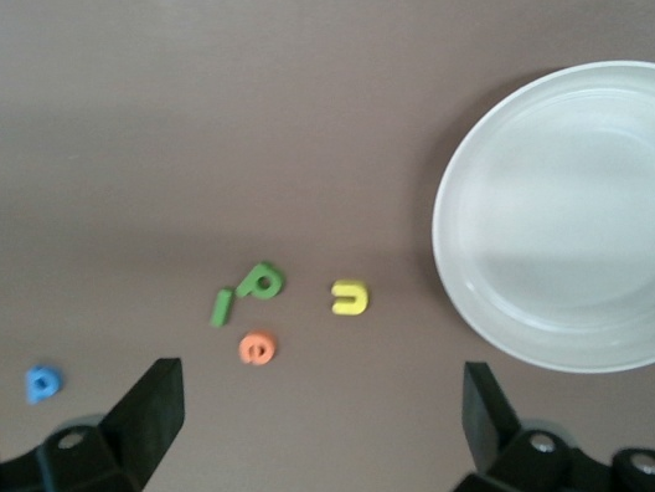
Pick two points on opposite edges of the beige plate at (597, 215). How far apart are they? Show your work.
True size ≈ 19.7 cm
Edge pixels: (592, 63), (592, 373)
Size in pixels = 373 - 63 = 310 px
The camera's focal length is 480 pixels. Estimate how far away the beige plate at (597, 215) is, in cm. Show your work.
Depth = focal length · true size / size in pixels = 480 · 19.7 / 310 = 30.5 cm
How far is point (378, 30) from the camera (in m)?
0.297
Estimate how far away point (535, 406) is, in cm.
35.3
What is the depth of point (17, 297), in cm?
38.8
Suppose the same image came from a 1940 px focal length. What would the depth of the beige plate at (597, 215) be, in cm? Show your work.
Depth = focal length · true size / size in pixels = 1940 · 19.7 / 310 = 123.3 cm
